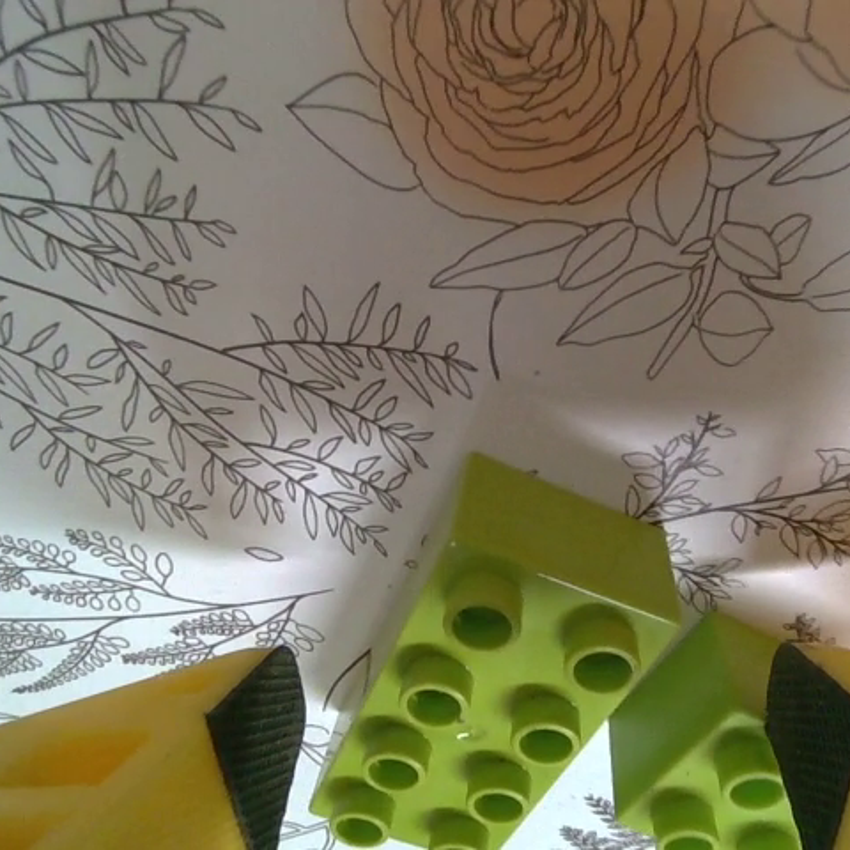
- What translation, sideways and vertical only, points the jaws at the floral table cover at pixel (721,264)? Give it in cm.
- Right 2.2 centimetres; up 5.3 centimetres
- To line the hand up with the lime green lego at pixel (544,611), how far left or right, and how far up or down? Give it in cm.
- Right 0.1 centimetres; up 1.4 centimetres
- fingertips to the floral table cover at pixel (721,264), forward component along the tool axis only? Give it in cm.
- 1.3 centimetres
